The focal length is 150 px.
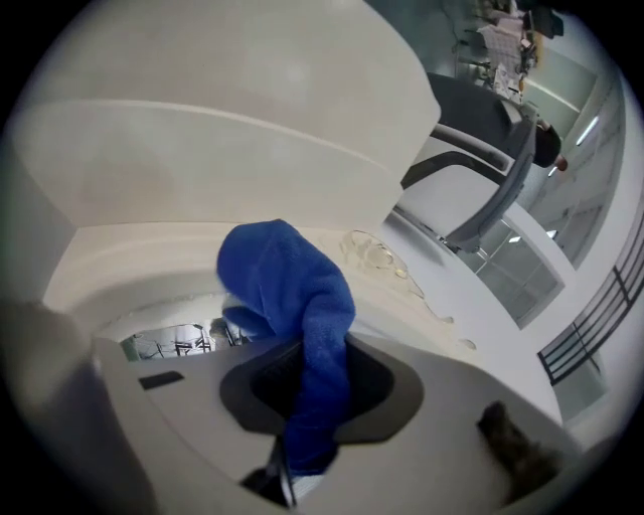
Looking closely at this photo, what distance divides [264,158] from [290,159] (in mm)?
31

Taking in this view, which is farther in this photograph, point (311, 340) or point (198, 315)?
point (198, 315)

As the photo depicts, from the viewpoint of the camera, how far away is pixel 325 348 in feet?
0.27

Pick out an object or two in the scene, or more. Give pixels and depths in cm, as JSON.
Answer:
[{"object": "cloth", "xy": [287, 282], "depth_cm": 9.7}]

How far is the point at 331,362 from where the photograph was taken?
80mm

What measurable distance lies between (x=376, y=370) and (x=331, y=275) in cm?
6.1

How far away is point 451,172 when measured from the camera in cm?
39.3

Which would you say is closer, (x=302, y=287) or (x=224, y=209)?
(x=302, y=287)

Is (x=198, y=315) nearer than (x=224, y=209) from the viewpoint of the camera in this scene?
Yes

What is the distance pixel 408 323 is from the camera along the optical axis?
6.09 inches

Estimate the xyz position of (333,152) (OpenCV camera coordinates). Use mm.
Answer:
(10, -137, 175)

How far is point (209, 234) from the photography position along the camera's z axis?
0.14 meters

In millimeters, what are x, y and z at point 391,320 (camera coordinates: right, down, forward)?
(75, 72, 157)

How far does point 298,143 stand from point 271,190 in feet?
0.21

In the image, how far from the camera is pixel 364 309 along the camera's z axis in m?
0.16

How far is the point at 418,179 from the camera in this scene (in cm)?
49.6

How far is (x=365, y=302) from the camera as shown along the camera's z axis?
0.16 metres

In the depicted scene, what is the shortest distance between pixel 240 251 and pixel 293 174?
0.13 m
